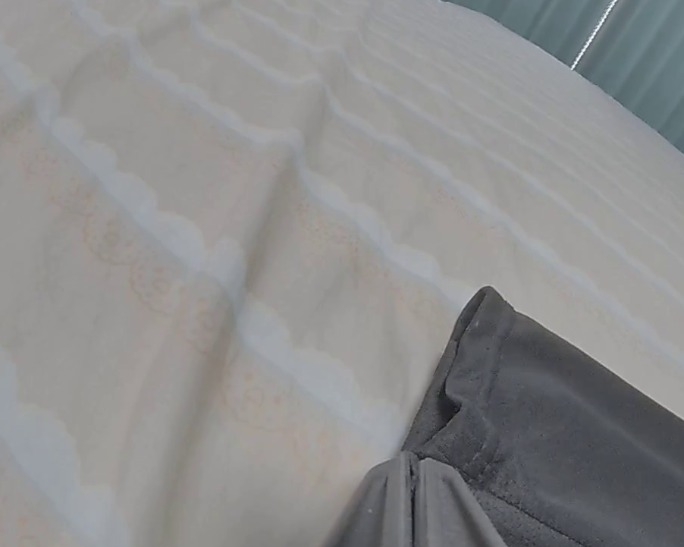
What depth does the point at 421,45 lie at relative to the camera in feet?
1.446

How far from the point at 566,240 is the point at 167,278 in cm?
23.4

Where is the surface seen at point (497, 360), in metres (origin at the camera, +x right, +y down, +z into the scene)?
(0.060, 0.035, 0.144)

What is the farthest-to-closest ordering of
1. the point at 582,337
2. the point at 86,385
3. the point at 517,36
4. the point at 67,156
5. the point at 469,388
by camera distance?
1. the point at 517,36
2. the point at 582,337
3. the point at 67,156
4. the point at 469,388
5. the point at 86,385

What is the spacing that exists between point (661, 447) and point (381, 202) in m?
0.183

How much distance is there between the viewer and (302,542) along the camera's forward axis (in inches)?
3.69

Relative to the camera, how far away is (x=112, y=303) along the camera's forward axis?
0.121 meters

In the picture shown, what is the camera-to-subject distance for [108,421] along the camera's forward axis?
0.099 meters

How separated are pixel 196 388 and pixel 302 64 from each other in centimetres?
26.2

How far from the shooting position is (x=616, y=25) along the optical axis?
3.328 ft

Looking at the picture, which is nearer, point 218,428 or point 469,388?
point 218,428

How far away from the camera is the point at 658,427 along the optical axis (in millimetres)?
141

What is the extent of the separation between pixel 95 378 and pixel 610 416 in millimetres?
192

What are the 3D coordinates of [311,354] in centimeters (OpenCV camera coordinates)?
(-1.1, 2.7, 13.2)

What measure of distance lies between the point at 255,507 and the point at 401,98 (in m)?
0.297

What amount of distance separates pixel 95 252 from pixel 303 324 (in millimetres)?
78

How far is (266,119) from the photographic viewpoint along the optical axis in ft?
0.711

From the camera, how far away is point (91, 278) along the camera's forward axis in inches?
4.88

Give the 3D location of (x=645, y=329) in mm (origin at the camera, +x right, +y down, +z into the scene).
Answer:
(188, 37, 201)

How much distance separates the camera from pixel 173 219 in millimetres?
150

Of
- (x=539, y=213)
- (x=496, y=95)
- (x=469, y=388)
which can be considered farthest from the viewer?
(x=496, y=95)

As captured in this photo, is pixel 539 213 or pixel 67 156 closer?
pixel 67 156

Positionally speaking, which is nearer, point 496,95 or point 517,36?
point 496,95
